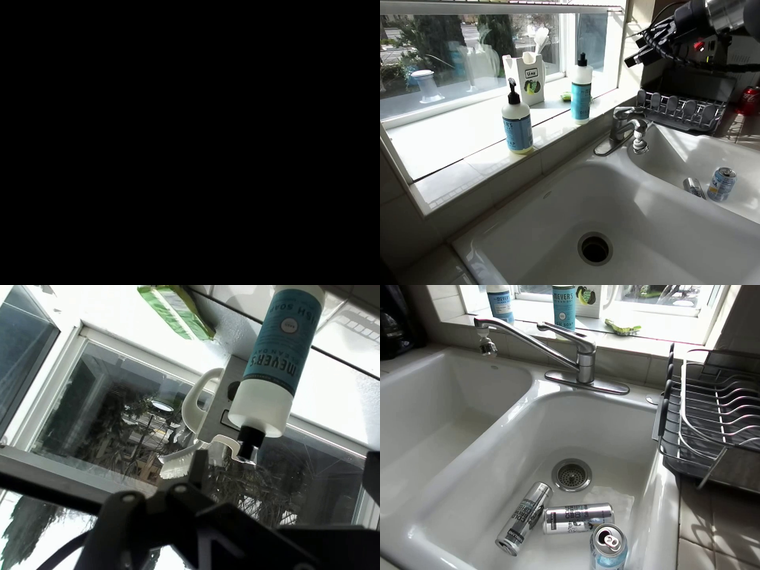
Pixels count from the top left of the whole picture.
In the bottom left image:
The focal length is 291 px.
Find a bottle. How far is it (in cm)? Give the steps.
Pixel: (275, 351)
Opposite edges: (248, 362), (299, 379)
Apparent size = √((299 - 248)² + (379 - 362)²) = 54 px
True size ≈ 6.0 cm
Depth = focal length × true size / apparent size = 291 × 6.0 / 54 = 32.3 cm
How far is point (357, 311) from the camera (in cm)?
34.5
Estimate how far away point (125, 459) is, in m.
0.76
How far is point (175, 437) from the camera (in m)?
0.81
